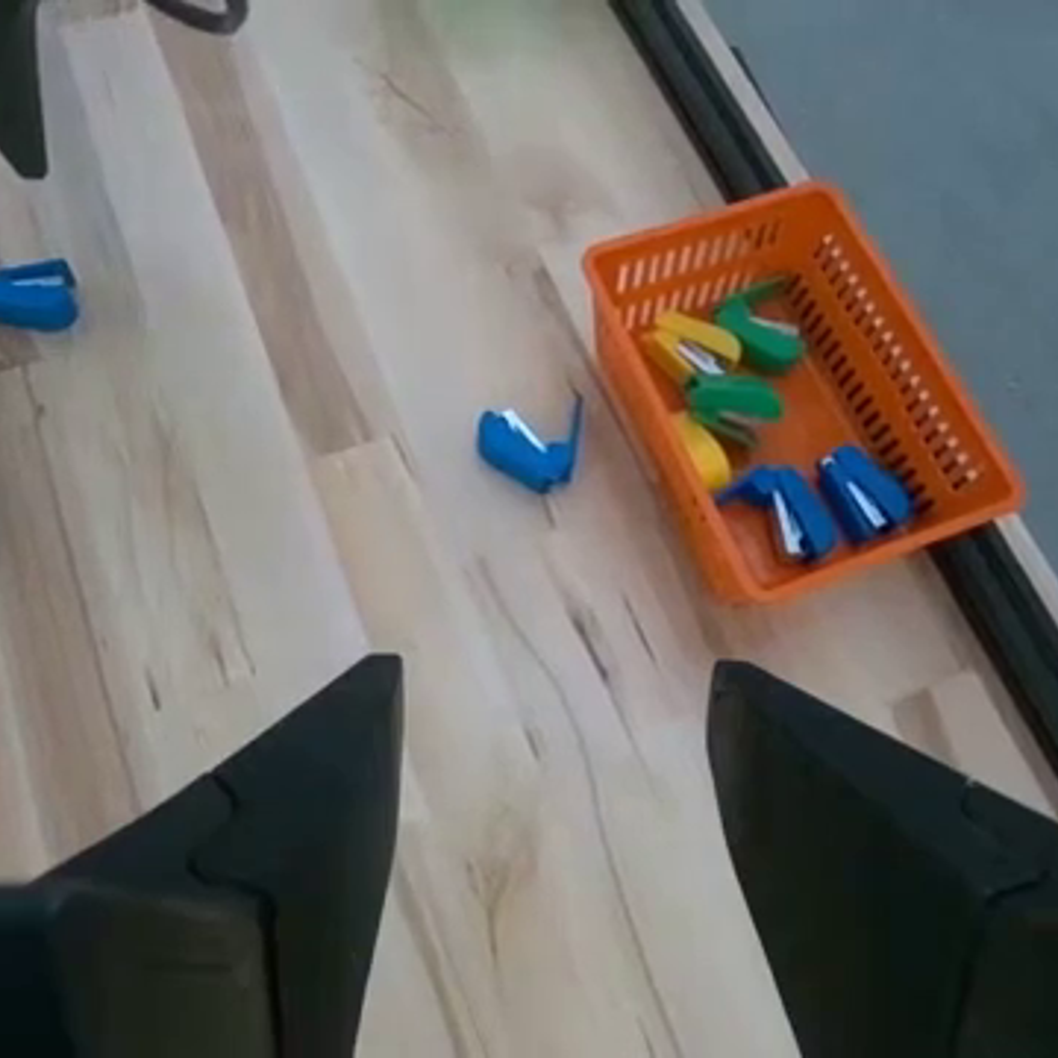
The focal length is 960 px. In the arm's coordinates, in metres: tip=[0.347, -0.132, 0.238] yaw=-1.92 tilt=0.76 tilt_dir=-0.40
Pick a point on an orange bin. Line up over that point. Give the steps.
Orange bin: at (874, 398)
Spot straight below the gripper: (463, 857)
Gap right in the image ~ 0.166 m
Gap up in the image ~ 0.178 m
Image right, in the arm's axes = (cos(yaw), sin(yaw)) = (cos(-1.92), sin(-1.92)) = (-0.342, -0.940)
Image up, in the arm's axes = (-sin(yaw), cos(yaw)) = (0.940, -0.342)
Move = gap right * image right + gap up * image up = 0.166 * (-0.342, -0.940) + 0.178 * (0.940, -0.342) = (0.111, -0.217) m
Target = tip + move = (0.347, -0.132) + (0.111, -0.217) = (0.458, -0.349) m
Distance to move = sqrt(0.111**2 + (-0.217)**2) = 0.244 m
Lined up to begin with (within 0.02 m)? 0.244 >= 0.02, so no
